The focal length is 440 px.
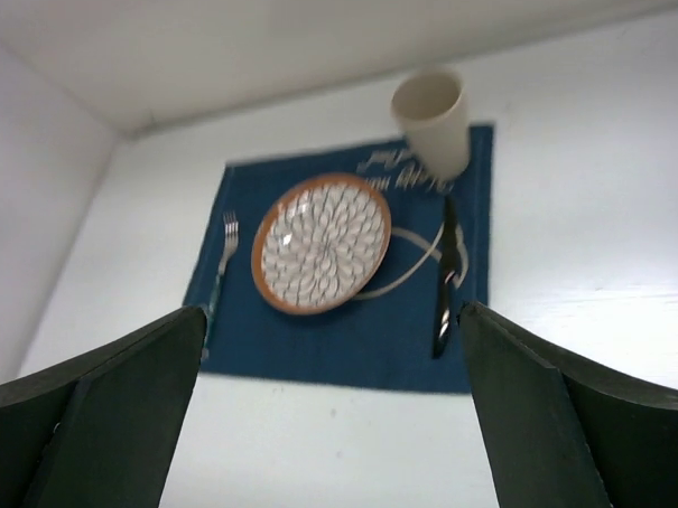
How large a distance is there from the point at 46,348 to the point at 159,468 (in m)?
0.829

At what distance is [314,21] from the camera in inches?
27.12

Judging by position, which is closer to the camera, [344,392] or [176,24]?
[344,392]

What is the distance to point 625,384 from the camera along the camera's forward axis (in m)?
0.077

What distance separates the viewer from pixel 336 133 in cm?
71.9

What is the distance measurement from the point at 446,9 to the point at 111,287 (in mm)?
712

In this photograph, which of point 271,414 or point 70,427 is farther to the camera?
point 271,414

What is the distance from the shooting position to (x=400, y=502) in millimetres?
446

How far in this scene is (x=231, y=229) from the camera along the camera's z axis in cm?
71.9

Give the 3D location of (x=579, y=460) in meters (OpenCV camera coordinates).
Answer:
(0.040, 0.034, 0.071)

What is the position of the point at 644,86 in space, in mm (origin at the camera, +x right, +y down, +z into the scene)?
(377, -206, 533)

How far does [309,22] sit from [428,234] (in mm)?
395

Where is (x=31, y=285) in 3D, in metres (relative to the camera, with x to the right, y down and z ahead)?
(-0.582, 0.061, 0.839)

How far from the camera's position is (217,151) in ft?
2.717

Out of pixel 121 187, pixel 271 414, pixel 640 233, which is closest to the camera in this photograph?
pixel 640 233

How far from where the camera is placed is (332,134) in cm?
72.1

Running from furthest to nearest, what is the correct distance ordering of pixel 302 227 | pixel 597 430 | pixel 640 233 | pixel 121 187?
pixel 121 187 > pixel 302 227 > pixel 640 233 > pixel 597 430

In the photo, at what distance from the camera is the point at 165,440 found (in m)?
0.116

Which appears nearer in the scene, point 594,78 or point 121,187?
point 594,78

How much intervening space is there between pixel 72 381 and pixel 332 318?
491mm

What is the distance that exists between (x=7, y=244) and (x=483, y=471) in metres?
0.869

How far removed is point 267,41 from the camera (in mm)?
736

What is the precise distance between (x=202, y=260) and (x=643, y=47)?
690mm
